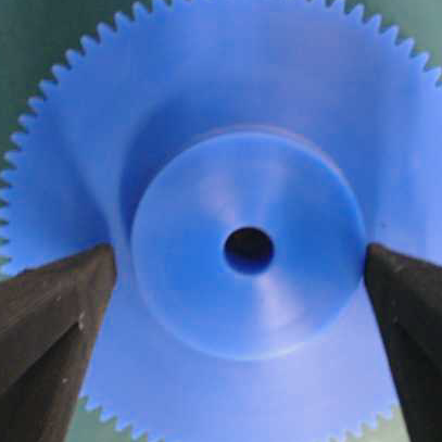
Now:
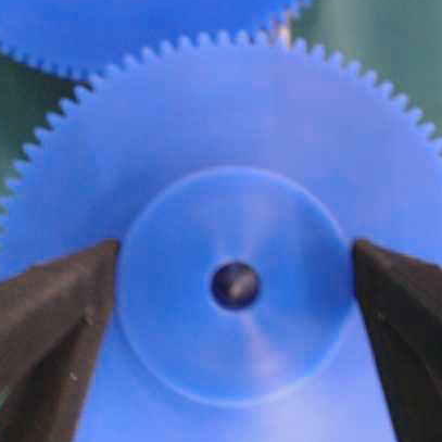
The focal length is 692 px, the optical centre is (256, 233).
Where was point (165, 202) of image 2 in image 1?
moved
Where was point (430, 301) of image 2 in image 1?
on the gripper
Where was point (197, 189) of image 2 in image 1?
moved
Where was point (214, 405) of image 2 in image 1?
out of view
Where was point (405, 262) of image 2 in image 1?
on the gripper
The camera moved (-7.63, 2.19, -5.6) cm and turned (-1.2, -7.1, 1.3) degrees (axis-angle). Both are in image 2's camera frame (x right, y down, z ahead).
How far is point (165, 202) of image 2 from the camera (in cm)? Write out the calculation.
Same point in image 1: it moved, so can't triangulate
Depth by eye ≈ 15.4 cm
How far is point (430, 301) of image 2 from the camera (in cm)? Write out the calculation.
Same point in image 1: it moves with the camera, so can't triangulate
Depth by eye ≈ 11.7 cm
